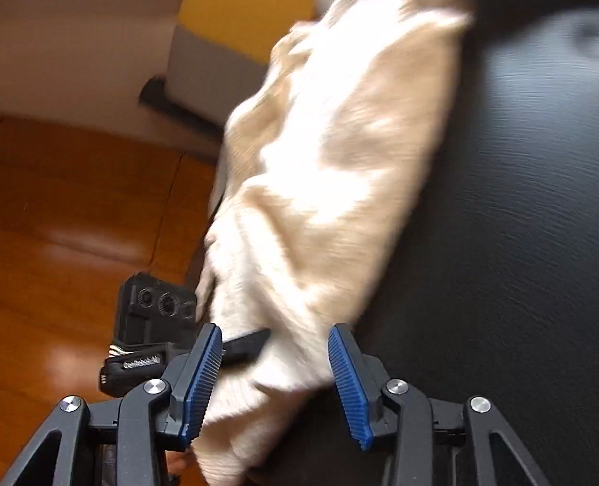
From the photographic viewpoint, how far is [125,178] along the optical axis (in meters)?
1.407

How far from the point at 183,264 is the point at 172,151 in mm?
712

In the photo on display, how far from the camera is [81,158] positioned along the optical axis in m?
1.328

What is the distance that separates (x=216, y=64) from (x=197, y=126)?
1.286ft

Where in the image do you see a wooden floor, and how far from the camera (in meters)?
(32,243), 1.064 meters

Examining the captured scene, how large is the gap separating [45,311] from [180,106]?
3.922 ft

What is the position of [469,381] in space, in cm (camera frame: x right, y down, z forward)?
(6.6, 5.1, 8.9)

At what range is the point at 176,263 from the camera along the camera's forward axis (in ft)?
4.484

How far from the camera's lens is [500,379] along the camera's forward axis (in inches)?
3.02

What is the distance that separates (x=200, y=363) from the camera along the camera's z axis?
3.29 inches

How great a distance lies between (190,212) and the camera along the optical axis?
4.882 feet

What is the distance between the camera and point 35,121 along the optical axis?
49.33 inches

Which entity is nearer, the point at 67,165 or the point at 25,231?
the point at 25,231

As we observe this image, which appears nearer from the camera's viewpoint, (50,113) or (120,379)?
(120,379)

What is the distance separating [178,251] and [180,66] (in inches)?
35.10

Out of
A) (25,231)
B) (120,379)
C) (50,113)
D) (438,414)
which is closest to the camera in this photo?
(438,414)

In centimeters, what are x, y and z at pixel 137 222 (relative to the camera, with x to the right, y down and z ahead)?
(-83.7, -11.1, 135.4)

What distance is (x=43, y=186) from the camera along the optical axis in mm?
1180
